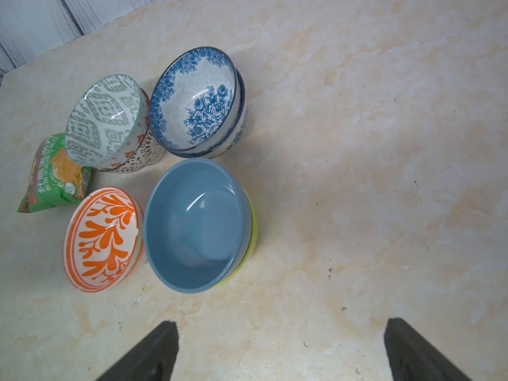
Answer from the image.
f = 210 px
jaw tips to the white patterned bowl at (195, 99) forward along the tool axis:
24.7 cm
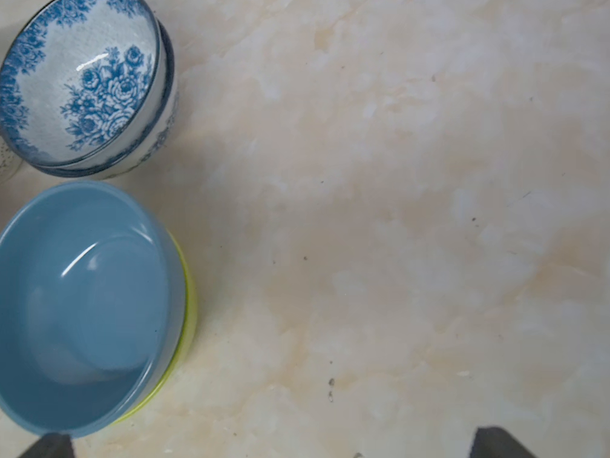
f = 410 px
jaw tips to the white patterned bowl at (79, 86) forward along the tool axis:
23.7 cm
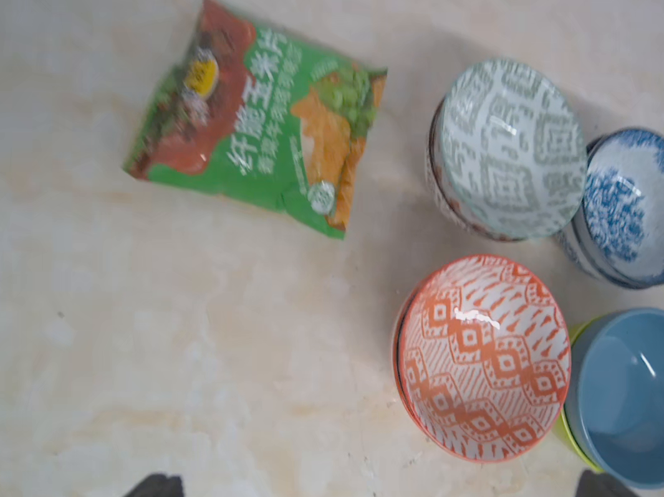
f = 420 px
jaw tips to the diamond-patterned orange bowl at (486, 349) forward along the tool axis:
15.9 cm
